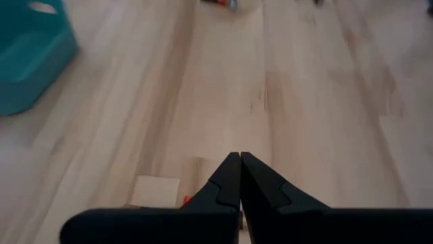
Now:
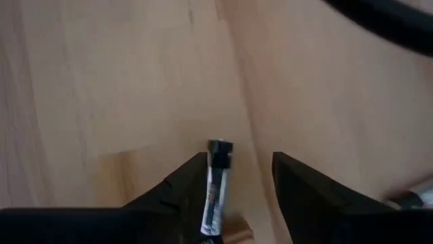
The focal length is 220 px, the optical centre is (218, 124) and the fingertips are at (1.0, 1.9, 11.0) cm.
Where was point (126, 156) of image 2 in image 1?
[200, 160]
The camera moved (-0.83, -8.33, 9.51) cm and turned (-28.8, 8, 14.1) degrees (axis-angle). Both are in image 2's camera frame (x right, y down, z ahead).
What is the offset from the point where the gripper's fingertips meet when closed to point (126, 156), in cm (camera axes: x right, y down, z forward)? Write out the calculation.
In image 1: (200, 160)
Lens distortion: small
Without the rotation = (200, 160) rotated by (28.8, -8, -14.1) degrees = (162, 54)
Shift in y = 54 - 156 = -102 px
Pixels from centre = 54 - 124 = -70 px
Depth = (focal length * move down - pixels from centre * move ahead) / shift = (220 * (-8.33) - (-70) * 9.51) / (-102) = (-1832.6 - (-665.7)) / (-102) = -1166.9 / (-102) = 11.4 cm
Right of the camera = (x - centre x) * depth / focal length = (126 - 218) * 11.4 / 220 = -4.8 cm
Down from the camera = (y - centre y) * depth / focal length = (156 - 124) * 11.4 / 220 = 1.7 cm
Offset = (right, down, depth) - fingertips = (-4.8, 1.7, 11.4) - (1.0, 1.9, 11.0) = (-5.8, -0.2, 0.4) cm
Would the fingertips close on that exact spot? no
